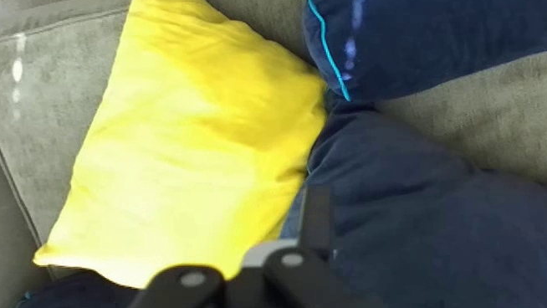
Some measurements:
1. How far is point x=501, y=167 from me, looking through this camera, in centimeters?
Close to 83.4 cm.
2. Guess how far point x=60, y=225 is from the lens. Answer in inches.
Roughly 33.8 in.
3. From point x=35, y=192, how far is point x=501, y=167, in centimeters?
That's roughly 69.8 cm.
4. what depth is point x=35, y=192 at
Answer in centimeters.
Looks like 99.0 cm.
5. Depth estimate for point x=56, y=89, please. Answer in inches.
I'd say 36.3 in.
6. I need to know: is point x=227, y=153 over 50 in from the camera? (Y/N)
N
